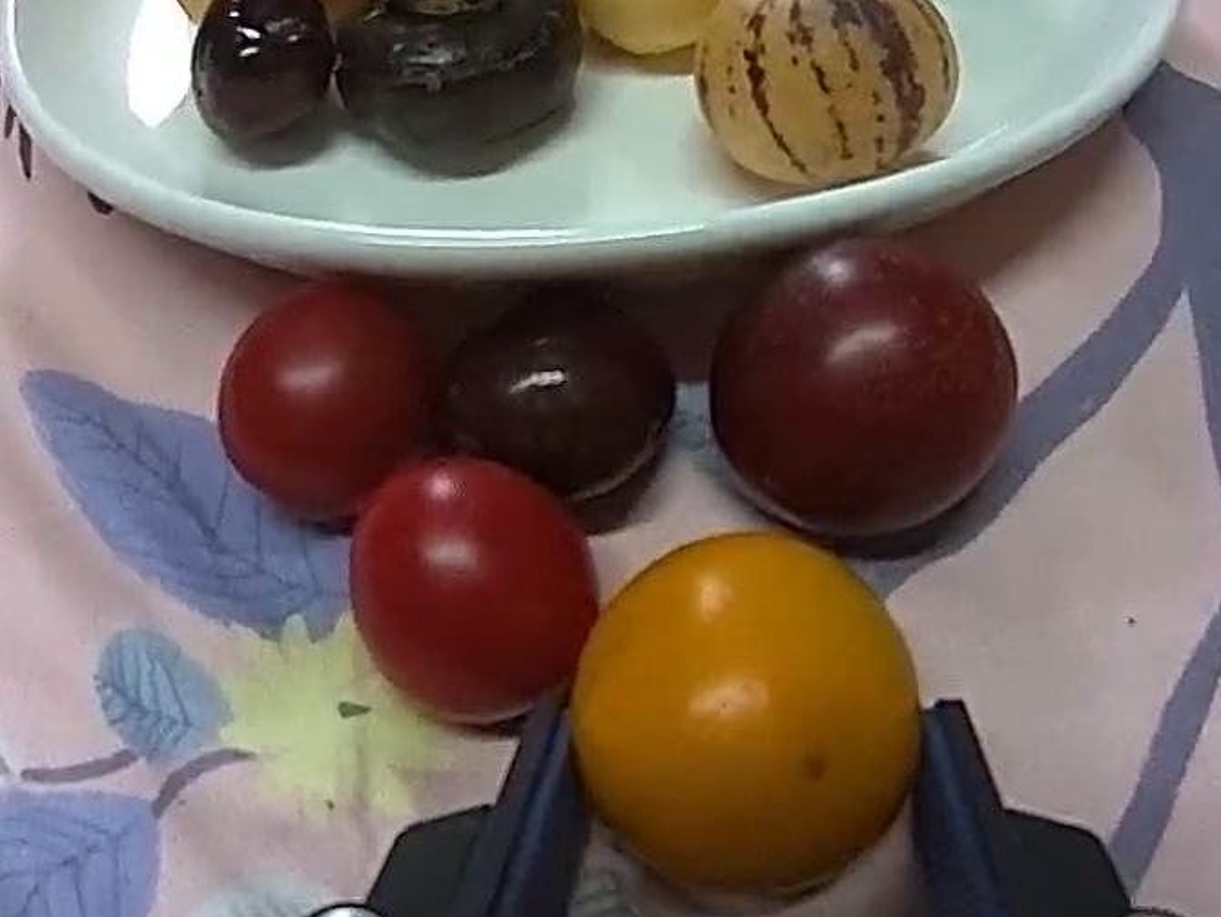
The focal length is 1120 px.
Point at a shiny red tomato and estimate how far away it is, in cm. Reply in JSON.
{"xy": [474, 589], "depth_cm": 12.4}
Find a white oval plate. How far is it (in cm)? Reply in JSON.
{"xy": [1063, 13], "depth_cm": 22.1}
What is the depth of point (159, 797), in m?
0.125
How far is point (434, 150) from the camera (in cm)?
18.5
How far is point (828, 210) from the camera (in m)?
0.146
